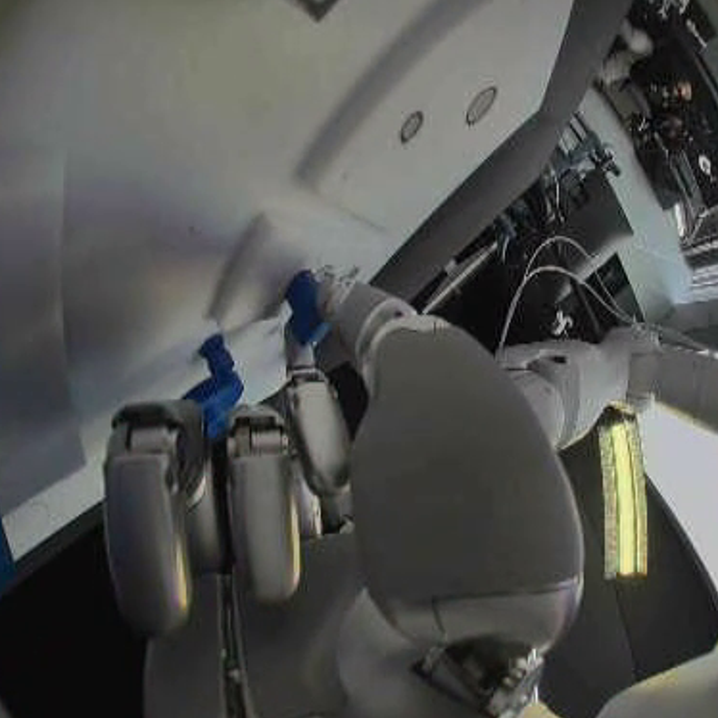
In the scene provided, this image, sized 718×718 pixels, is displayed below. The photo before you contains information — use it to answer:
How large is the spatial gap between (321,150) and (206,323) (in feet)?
0.265

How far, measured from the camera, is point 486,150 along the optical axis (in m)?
0.160

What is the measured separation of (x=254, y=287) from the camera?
0.372ft

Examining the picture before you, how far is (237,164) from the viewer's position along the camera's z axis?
0.064 meters

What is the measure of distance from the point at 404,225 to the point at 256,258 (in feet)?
0.408

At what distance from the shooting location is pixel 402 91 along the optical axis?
0.237 feet

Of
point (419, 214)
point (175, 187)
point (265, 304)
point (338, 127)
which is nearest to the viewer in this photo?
point (175, 187)

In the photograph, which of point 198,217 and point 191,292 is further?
point 191,292

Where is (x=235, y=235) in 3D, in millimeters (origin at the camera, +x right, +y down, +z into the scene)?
(-45, -36, 84)

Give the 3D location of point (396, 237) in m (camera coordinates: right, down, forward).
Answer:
(0.029, -0.077, 0.194)

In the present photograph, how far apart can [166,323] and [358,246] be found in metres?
0.116

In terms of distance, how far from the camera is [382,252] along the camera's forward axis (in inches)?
7.93

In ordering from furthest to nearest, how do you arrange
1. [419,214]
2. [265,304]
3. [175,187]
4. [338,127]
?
[419,214]
[265,304]
[338,127]
[175,187]

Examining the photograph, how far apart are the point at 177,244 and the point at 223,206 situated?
0.058ft

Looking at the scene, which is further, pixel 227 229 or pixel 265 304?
pixel 265 304

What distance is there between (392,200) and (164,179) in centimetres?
11.7

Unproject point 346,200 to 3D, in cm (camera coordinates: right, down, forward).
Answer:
(-0.6, -5.7, 10.8)

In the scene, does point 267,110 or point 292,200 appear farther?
point 292,200

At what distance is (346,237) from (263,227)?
59mm

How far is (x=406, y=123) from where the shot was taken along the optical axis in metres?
0.088

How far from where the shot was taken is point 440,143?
4.54 inches

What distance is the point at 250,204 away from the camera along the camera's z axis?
7.9 cm

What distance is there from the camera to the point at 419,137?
10.1 centimetres
